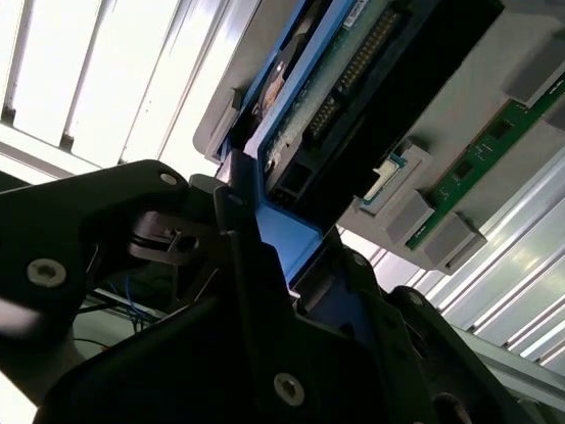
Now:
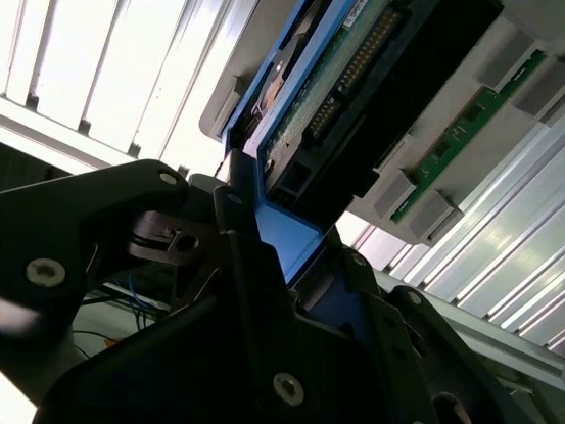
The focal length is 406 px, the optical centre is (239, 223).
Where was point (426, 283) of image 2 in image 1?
[441, 309]
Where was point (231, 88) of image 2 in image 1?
[229, 101]
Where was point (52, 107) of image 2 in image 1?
[31, 121]
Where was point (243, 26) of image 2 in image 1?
[244, 29]
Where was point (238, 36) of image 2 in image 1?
[238, 39]
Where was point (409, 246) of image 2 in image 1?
[423, 271]
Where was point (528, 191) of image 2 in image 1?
[557, 213]
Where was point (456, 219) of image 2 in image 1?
[477, 246]
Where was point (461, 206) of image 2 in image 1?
[482, 229]
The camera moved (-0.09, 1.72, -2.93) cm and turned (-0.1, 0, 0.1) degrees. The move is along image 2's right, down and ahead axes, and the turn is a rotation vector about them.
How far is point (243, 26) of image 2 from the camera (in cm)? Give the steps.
Same point in image 1: (244, 29)
Lens distortion: small
Corrected for the turn = (244, 29) rotated by (0.1, 0, -0.1) degrees = (244, 28)
Parallax in y = 28 - 26 = 2 px, too small to triangulate
Estimated depth ~ 26.0 cm
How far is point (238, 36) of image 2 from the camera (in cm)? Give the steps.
Same point in image 1: (238, 39)
Lens distortion: small
Corrected for the turn = (238, 39) rotated by (0.1, 0, -0.1) degrees = (238, 38)
Parallax in y = 38 - 36 = 2 px, too small to triangulate
Estimated depth ~ 26.4 cm
